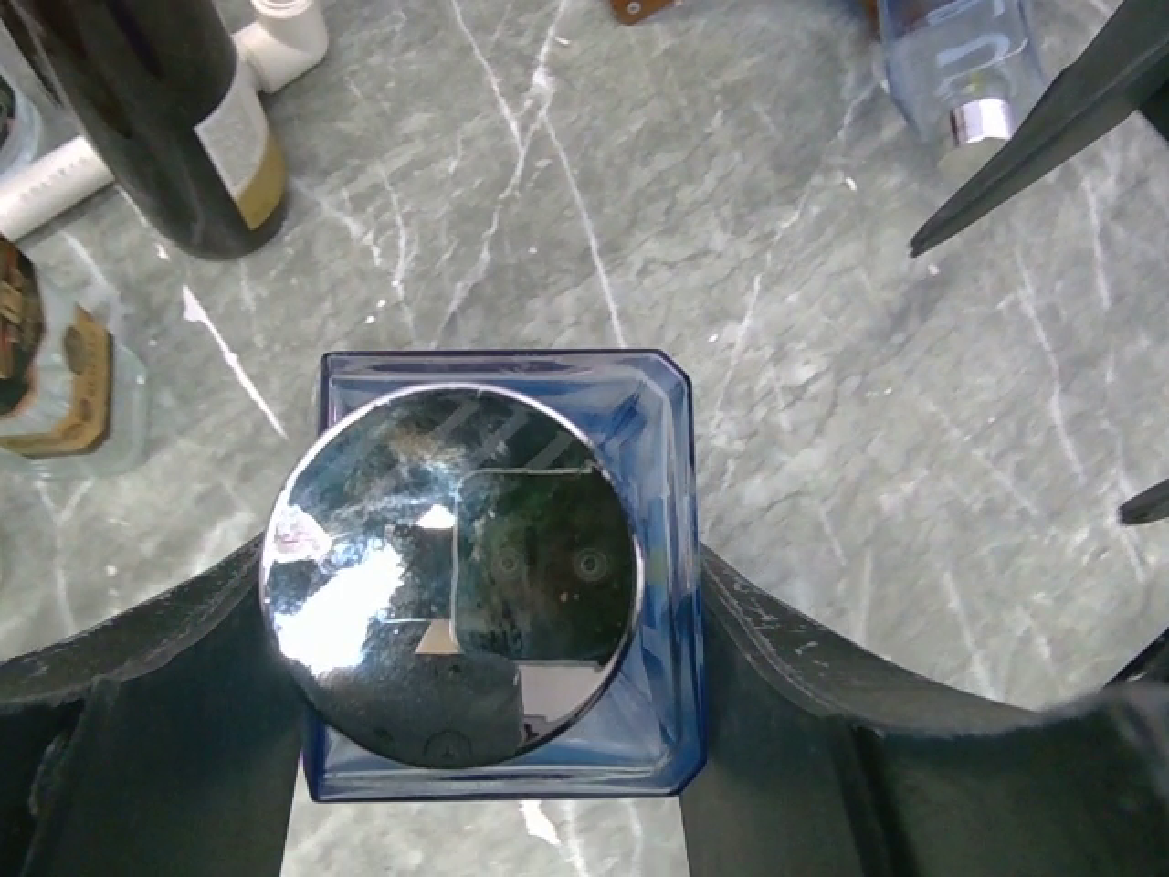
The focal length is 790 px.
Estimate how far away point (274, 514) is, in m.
0.100
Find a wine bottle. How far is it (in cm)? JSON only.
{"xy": [148, 73], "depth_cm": 29.2}
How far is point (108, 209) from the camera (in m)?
0.421
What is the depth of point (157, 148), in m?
0.324
